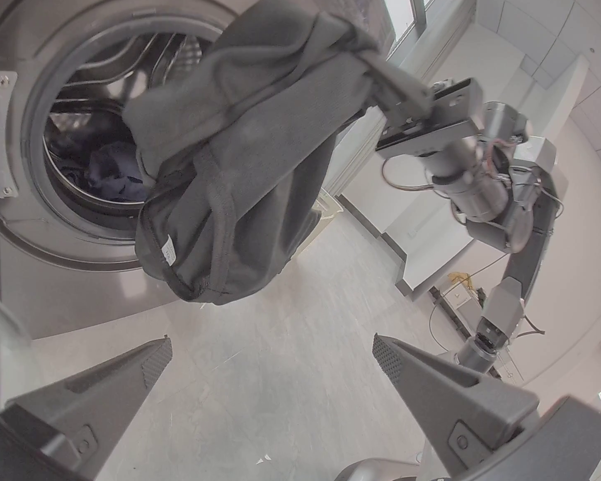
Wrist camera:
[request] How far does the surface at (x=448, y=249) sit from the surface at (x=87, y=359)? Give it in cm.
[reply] 230.7
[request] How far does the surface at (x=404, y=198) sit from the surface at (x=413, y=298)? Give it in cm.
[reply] 107.1
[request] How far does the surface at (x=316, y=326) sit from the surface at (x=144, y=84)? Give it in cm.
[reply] 95.6
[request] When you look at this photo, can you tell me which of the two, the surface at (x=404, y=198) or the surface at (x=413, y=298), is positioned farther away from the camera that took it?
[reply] surface at (x=404, y=198)
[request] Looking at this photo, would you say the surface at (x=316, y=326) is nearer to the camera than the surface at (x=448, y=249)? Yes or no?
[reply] Yes.
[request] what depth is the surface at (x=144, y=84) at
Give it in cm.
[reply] 30.5
